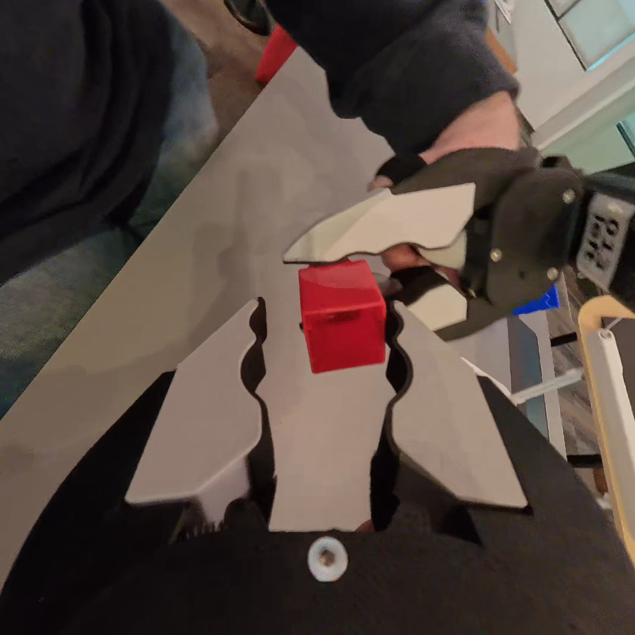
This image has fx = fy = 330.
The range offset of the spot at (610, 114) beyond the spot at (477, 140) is 382.3 cm.
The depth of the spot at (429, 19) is 19.8 cm.
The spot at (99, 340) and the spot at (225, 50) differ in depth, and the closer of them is the spot at (99, 340).
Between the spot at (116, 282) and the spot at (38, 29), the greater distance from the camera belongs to the spot at (116, 282).
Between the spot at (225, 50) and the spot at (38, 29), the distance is 173.2 cm.
